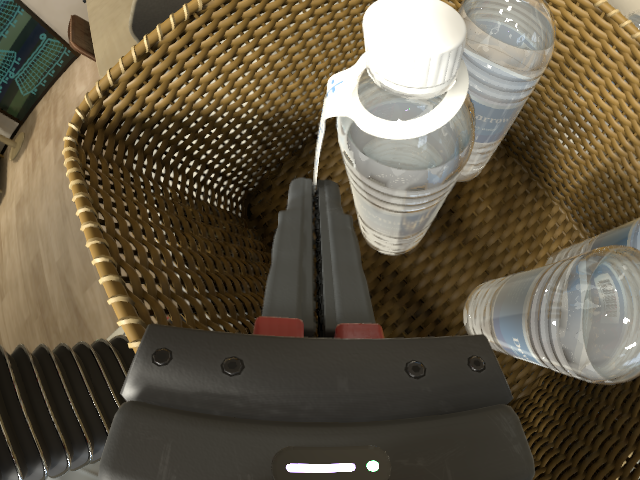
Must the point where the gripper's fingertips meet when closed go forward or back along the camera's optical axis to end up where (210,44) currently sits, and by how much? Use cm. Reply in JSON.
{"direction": "forward", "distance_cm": 1.9}

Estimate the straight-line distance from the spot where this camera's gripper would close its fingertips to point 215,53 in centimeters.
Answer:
13.9

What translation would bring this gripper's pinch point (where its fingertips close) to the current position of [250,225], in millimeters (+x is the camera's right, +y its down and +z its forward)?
(-71, 10, 158)

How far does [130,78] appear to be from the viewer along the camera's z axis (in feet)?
0.553

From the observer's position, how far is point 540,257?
10.32 inches

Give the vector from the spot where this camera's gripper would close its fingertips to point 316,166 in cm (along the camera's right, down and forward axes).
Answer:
(0.2, -1.0, -1.9)

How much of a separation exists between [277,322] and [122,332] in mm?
1684

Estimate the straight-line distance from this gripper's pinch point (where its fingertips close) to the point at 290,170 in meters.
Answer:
0.177

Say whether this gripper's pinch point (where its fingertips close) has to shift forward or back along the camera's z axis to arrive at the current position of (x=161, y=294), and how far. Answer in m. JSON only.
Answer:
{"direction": "back", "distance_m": 0.025}

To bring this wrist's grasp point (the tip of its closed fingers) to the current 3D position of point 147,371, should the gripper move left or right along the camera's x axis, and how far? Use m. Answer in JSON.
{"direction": "left", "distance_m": 0.031}

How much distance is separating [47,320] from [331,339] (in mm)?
2405

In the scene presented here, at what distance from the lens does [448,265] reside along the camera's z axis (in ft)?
0.916

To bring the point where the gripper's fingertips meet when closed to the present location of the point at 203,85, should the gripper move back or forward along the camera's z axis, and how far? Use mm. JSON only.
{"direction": "forward", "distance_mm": 42}

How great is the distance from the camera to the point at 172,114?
21.1cm

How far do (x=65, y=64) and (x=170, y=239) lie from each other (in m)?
3.751

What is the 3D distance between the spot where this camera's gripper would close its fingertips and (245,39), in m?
0.142

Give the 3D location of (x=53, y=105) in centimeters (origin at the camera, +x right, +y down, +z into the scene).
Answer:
(-263.8, -133.1, 204.8)

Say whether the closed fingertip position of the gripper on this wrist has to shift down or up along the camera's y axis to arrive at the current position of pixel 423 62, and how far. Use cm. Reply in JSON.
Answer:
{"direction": "up", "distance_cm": 2.3}

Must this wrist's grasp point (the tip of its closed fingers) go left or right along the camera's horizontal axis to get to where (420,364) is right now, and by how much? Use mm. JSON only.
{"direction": "right", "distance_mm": 24}

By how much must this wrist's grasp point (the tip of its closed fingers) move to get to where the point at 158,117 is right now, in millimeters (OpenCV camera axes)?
(-120, -68, 35)
